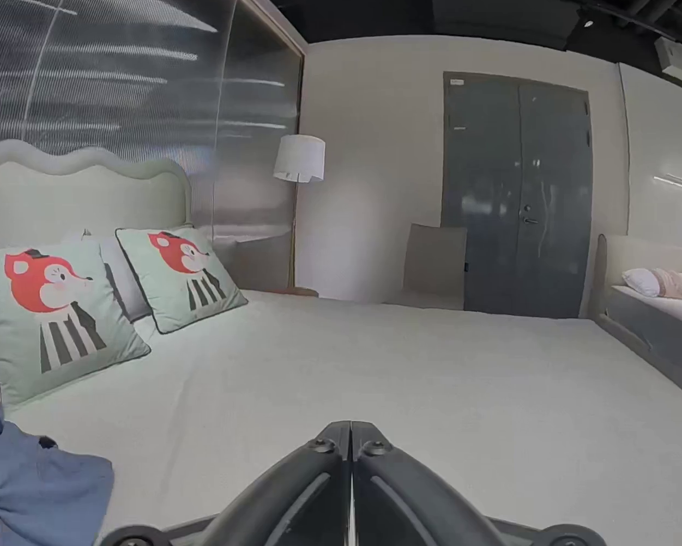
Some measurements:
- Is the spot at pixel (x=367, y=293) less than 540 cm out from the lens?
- Yes
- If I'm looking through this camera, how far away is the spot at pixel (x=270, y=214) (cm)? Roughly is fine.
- 252 cm
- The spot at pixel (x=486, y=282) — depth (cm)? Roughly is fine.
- 261 cm
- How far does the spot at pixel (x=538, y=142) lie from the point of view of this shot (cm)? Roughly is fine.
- 228 cm
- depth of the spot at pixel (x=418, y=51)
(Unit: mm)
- 2445 mm
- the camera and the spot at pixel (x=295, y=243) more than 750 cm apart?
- No
